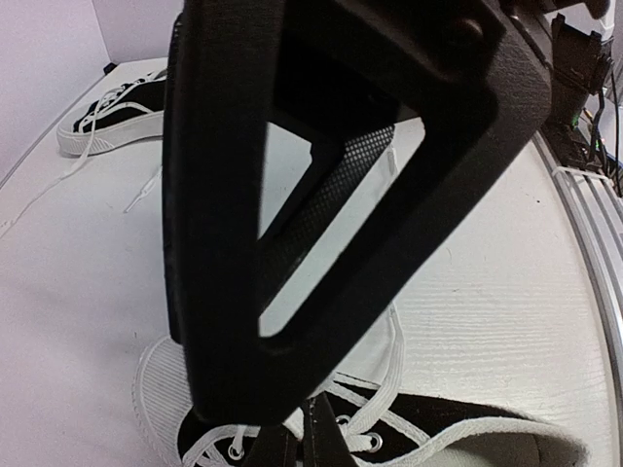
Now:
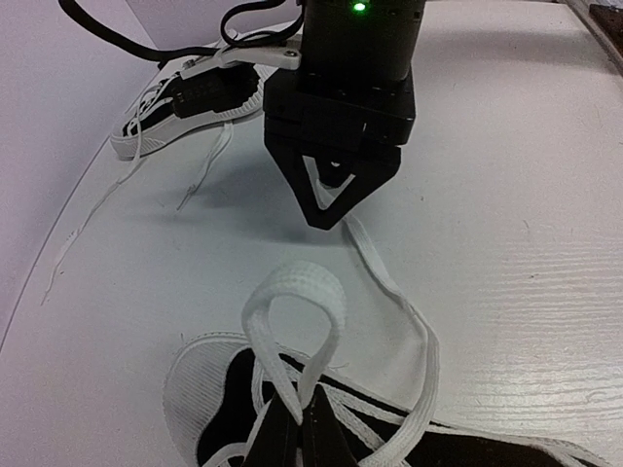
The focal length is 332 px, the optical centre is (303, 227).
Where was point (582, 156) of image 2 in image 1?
[494, 202]
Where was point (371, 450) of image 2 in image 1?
[359, 407]
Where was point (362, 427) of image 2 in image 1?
[348, 393]
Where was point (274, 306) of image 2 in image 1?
hidden
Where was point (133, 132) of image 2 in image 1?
[85, 130]
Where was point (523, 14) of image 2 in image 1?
hidden
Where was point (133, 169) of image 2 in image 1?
[79, 167]
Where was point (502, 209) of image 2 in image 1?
hidden
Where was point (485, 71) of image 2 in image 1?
[418, 126]
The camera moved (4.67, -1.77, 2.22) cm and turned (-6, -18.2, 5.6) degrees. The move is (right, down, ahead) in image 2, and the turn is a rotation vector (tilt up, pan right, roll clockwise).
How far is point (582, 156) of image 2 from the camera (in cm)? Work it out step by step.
Same point in image 1: (494, 202)
Lens distortion: too large to triangulate
Depth ≈ 18.4 cm
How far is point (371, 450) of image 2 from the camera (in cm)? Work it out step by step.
Same point in image 1: (359, 407)
Lens distortion: too large to triangulate
Depth ≈ 9.4 cm
